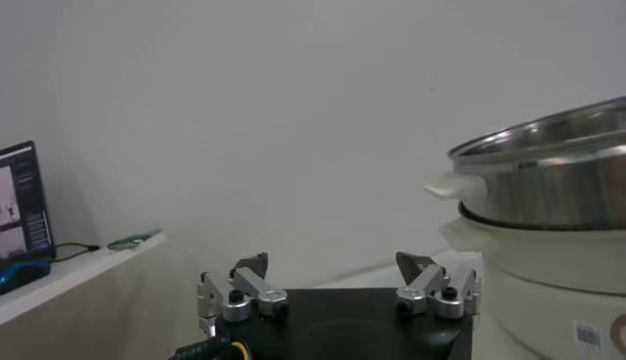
Q: How far back from the lens is the spot at pixel (319, 253)?
a) 700 mm b) 1417 mm
A: a) 700 mm
Q: Are the camera and the spot at pixel (510, 48) less than 1000 mm apart?
a) No b) Yes
A: b) Yes
Q: Which object has the greater depth, the spot at pixel (70, 325) or the spot at pixel (390, 214)?
a) the spot at pixel (390, 214) b) the spot at pixel (70, 325)
A: b) the spot at pixel (70, 325)
Q: Find out if the spot at pixel (109, 337) is farther than 300 mm from the camera
a) No b) Yes
A: b) Yes
Q: please estimate depth for the spot at pixel (425, 66)
a) 379 mm b) 627 mm
A: b) 627 mm
Q: Tell me the distance from the camera to the spot at pixel (67, 65).
a) 716 mm b) 434 mm
A: a) 716 mm
